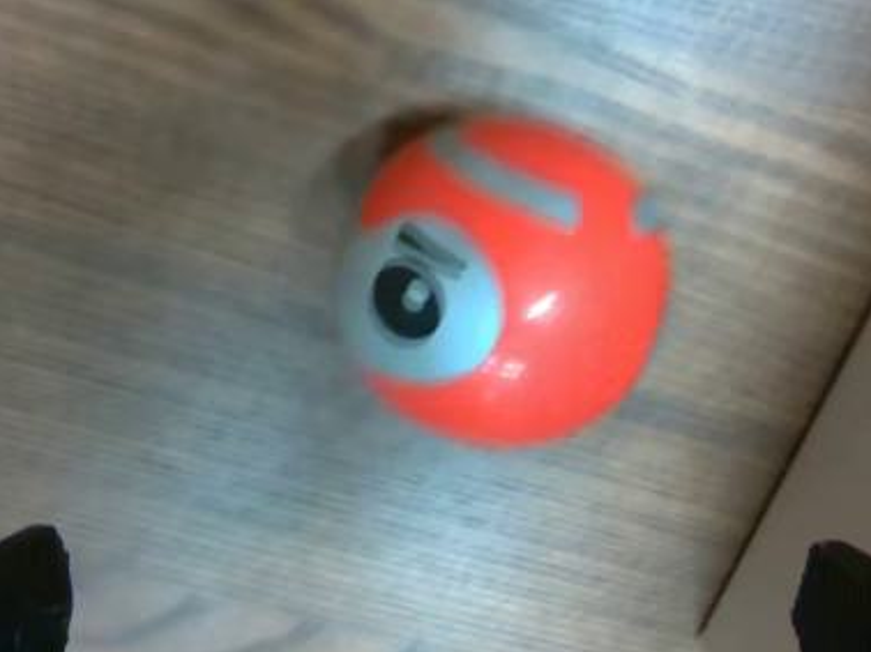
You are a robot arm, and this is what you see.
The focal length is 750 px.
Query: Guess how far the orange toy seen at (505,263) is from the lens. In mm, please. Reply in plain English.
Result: From the lens, the orange toy seen at (505,263) is about 109 mm away.
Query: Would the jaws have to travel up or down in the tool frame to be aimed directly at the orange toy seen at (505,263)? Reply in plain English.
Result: In the gripper's frame, pointing straight at the orange toy seen at (505,263) requires the gripper to move up.
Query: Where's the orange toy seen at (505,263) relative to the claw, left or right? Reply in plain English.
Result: The orange toy seen at (505,263) lies to the gripper's right.
